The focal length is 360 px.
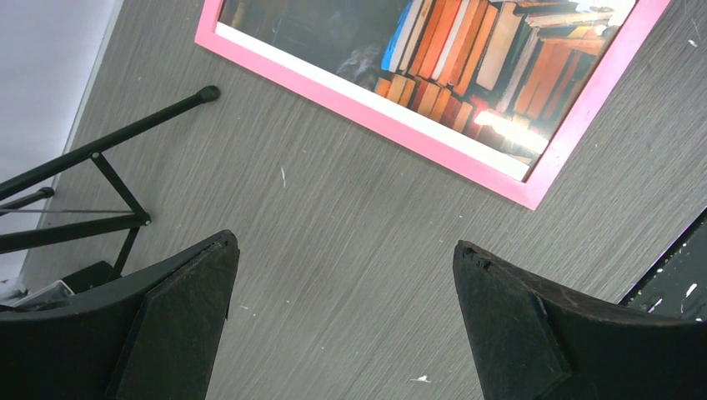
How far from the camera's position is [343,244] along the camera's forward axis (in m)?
0.433

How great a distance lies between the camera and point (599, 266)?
35.6 cm

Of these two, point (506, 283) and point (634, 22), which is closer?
point (506, 283)

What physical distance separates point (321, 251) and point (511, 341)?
357 mm

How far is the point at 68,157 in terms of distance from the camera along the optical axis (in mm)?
345

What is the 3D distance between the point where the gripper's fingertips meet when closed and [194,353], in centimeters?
6.7

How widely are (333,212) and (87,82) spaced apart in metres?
0.417

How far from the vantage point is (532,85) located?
351 mm

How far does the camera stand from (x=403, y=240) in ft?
1.350

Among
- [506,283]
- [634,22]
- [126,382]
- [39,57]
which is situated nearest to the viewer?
[126,382]

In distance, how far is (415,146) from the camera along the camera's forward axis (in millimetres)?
392

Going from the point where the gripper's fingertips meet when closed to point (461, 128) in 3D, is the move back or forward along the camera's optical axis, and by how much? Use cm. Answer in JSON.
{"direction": "forward", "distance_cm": 22.6}

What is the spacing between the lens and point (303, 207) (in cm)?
44.3

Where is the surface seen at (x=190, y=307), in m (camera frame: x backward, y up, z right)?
(-0.104, -0.031, -0.047)

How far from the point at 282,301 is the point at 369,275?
0.410ft

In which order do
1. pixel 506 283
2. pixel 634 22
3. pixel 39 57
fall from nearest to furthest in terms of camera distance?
pixel 506 283, pixel 634 22, pixel 39 57

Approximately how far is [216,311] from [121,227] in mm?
423

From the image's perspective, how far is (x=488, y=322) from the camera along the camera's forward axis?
111mm

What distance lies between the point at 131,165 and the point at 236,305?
25.2cm

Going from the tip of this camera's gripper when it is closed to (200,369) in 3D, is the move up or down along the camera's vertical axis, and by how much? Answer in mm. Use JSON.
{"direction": "down", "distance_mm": 35}

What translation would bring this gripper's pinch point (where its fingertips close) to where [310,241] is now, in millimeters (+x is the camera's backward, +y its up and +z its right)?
(-296, -32, -50)

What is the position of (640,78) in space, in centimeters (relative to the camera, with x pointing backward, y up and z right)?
(-33.0, 11.3, 26.6)

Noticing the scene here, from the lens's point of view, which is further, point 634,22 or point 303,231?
point 303,231

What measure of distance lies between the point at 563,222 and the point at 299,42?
34.6 centimetres

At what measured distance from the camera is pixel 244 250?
474 millimetres

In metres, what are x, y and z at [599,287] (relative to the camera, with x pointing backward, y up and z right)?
(-0.358, -0.088, 0.246)

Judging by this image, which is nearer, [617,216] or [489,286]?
[489,286]
